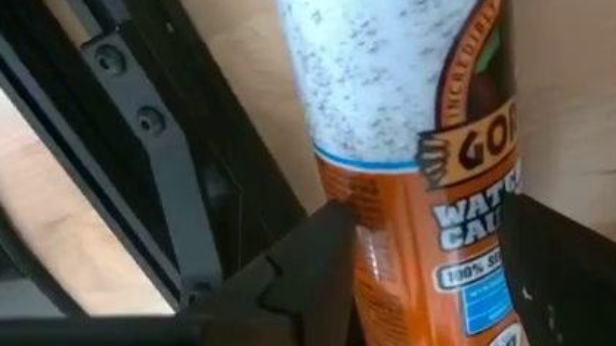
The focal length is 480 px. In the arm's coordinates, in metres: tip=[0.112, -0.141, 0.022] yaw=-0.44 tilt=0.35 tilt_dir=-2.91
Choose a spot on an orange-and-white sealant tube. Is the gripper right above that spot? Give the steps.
Orange-and-white sealant tube: at (411, 133)
Where the gripper would land: (423, 206)
Gap right in the picture ≈ -0.003 m
Gap up in the picture ≈ 0.018 m
Picture right, in the arm's axes = (cos(yaw), sin(yaw)) = (cos(-0.44), sin(-0.44)) = (0.905, -0.426)
Picture up, in the arm's axes = (-sin(yaw), cos(yaw)) = (0.426, 0.905)
Move = gap right * picture right + gap up * picture up = -0.003 * (0.905, -0.426) + 0.018 * (0.426, 0.905) = (0.005, 0.018) m
New position = tip + move = (0.112, -0.141) + (0.005, 0.018) = (0.117, -0.123) m
Distance to move = sqrt(0.005^2 + 0.018^2) = 0.019 m
Lined up (within 0.02 m)? 0.019 < 0.02, so yes
